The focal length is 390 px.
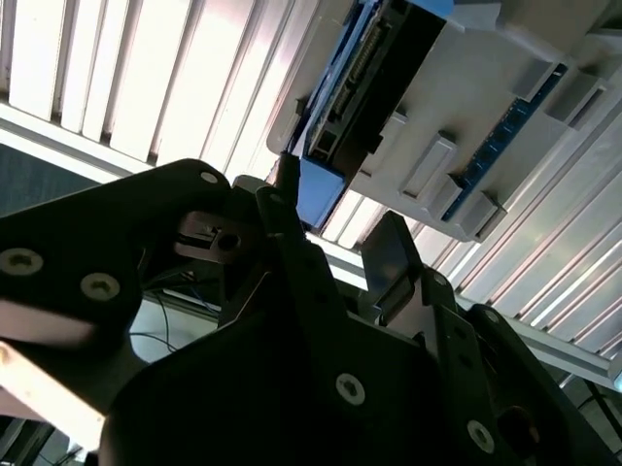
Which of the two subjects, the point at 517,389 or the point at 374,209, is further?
the point at 374,209

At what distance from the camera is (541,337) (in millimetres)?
422

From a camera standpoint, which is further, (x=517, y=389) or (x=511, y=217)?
(x=511, y=217)

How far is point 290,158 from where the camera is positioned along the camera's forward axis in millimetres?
142

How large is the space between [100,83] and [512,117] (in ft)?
1.026

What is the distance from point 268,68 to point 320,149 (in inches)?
6.28

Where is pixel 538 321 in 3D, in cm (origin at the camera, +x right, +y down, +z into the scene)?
(24.6, 9.8, 40.9)

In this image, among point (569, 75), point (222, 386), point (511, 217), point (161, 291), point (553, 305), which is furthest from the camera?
point (161, 291)

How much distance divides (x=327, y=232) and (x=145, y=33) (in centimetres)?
21.5

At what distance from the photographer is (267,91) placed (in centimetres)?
29.5

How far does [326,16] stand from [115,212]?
23.7 cm

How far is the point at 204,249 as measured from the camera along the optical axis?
0.334 ft

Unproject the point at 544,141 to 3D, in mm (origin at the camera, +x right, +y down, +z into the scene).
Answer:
(186, -71, 302)

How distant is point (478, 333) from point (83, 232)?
0.104 meters

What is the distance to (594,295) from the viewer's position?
0.390 m

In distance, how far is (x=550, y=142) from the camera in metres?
0.302

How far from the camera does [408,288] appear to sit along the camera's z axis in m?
0.118

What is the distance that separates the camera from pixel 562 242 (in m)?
0.357

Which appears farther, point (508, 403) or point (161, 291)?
point (161, 291)

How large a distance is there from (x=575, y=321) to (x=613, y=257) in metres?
0.084

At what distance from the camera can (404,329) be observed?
10.6 centimetres

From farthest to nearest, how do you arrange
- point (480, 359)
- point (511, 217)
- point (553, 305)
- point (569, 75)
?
point (553, 305) → point (511, 217) → point (569, 75) → point (480, 359)

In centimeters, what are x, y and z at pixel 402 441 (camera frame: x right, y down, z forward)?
(1.6, 3.6, 6.5)
